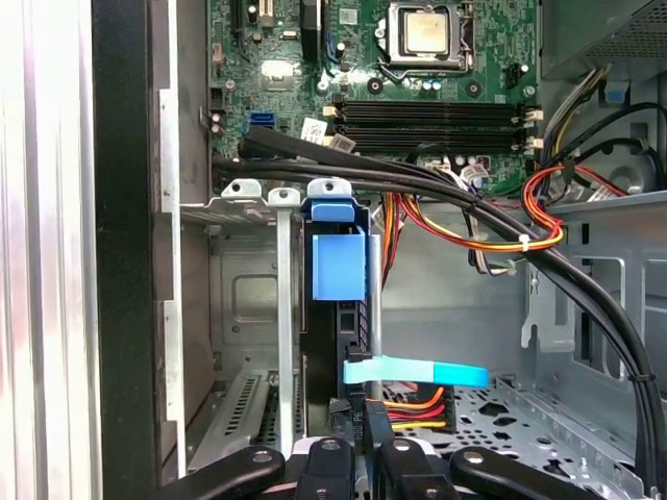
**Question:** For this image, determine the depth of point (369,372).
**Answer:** Somewhere near 15.9 centimetres.

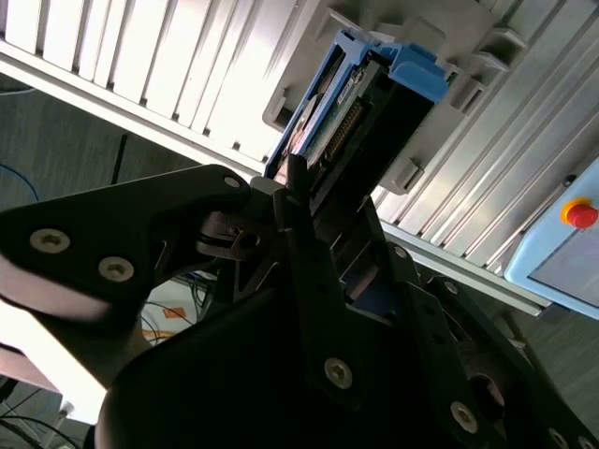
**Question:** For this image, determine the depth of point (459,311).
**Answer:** Somewhere near 11.3 centimetres.

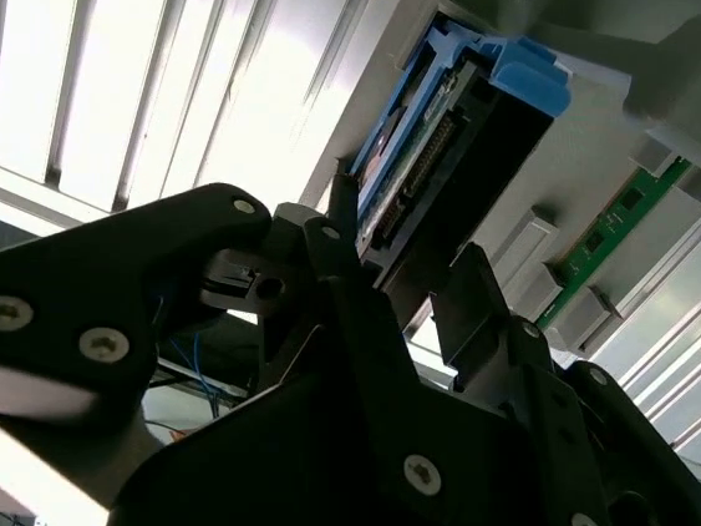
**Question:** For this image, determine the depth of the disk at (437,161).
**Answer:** Somewhere near 11.8 centimetres.

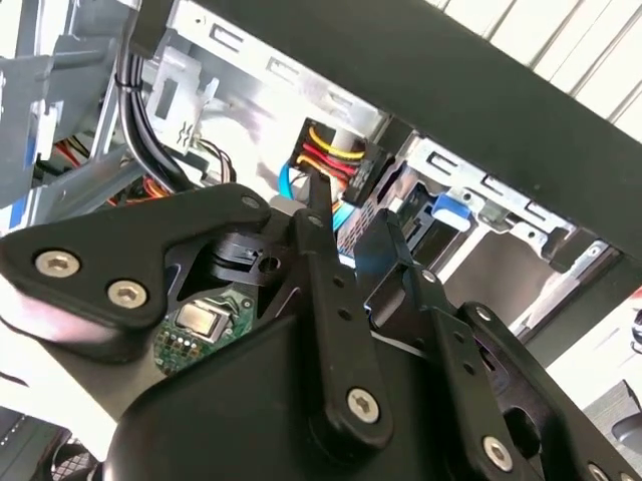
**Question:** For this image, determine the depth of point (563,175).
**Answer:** Somewhere near 14.7 centimetres.

